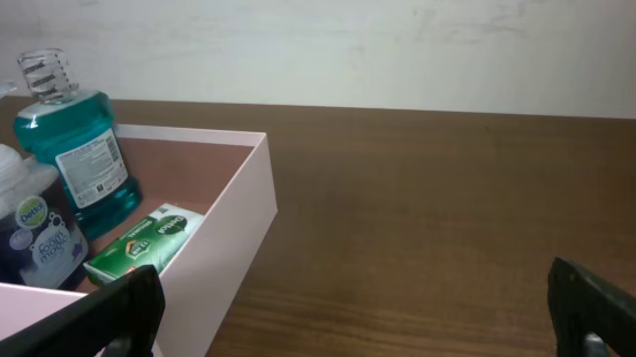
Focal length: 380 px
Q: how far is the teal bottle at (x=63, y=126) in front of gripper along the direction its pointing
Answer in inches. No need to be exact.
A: 9in along the approach axis.
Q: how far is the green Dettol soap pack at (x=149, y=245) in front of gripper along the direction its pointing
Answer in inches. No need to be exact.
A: 7in along the approach axis.
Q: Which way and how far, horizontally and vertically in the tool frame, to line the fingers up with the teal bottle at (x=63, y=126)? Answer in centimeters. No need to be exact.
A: The gripper should go 24cm left and 4cm down.
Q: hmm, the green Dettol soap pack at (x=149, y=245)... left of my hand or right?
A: Left, no doubt.
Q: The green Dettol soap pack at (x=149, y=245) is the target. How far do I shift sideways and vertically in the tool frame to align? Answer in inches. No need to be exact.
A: Shift 6in left and 5in down.
